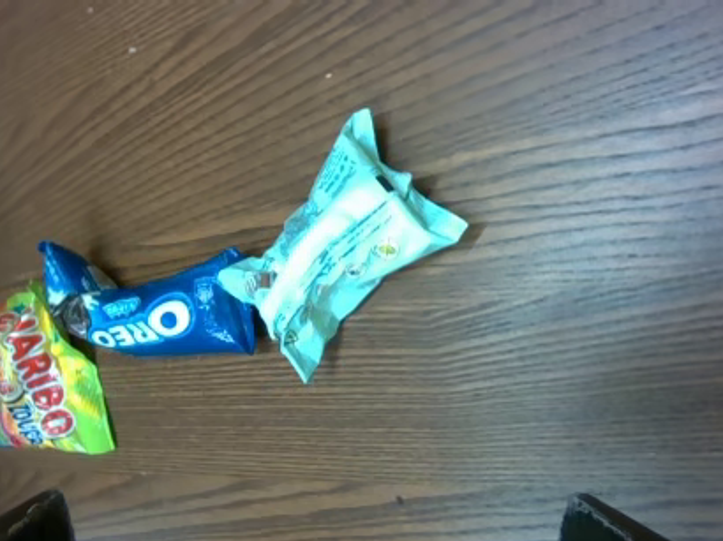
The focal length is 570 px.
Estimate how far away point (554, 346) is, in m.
0.260
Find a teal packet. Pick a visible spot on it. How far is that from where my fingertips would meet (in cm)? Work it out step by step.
Where the fingertips would meet: pixel (310, 524), depth ≈ 9.5 cm
Teal packet: pixel (365, 226), depth ≈ 26.1 cm
Forward = object depth − fingertip depth = 26.1 − 9.5 = 16.6 cm
Right of the fingertips ≈ 2.5 cm
Down from the fingertips ≈ -7.5 cm
Straight-line distance = √(forward² + right² + down²) = √(16.6² + 2.5² + (-7.5)²) = 18.4 cm
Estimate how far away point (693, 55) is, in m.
0.223
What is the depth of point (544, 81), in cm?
25.2
